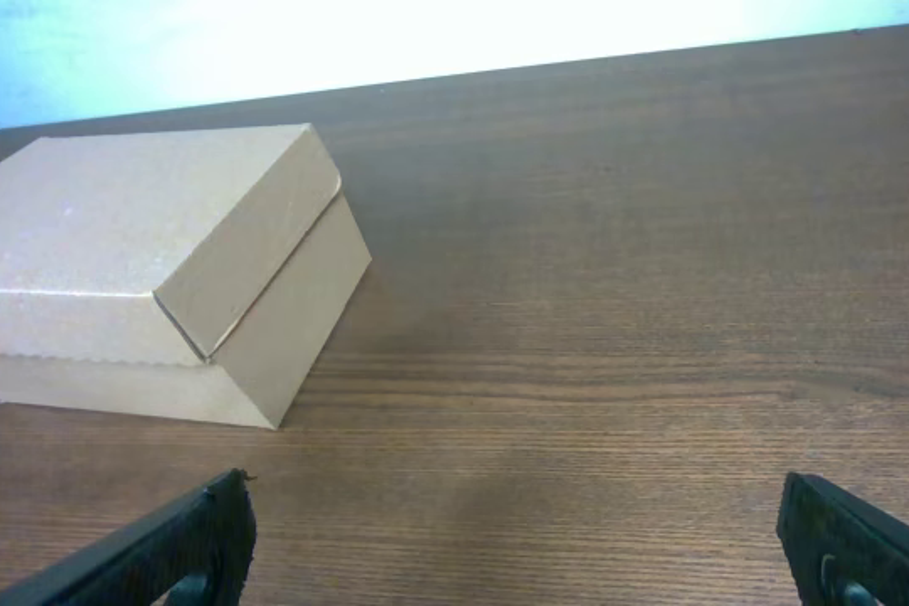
Q1. Which way, and how far, should the hand shift sideways to be centered on the lid?
A) 17 cm right
B) 17 cm left
A1. B

Q2. Quick sanity check: is the box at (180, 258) closer than 30 cm to the end effector tips?
A) No
B) Yes
A2. B

Q3. How far to go forward till I'm level with the lid?
A) 10 cm
B) 3 cm
C) 6 cm
D) 16 cm
A3. D

